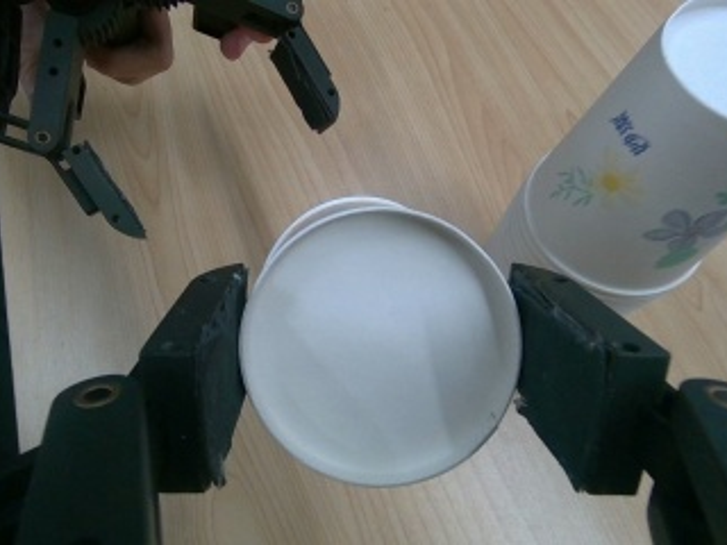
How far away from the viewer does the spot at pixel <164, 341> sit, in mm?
70
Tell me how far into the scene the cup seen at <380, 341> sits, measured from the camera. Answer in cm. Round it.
9
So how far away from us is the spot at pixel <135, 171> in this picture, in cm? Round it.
32
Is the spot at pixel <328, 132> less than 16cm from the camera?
No.
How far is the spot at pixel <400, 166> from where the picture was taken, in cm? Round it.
33
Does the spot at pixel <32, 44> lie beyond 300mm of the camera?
No.
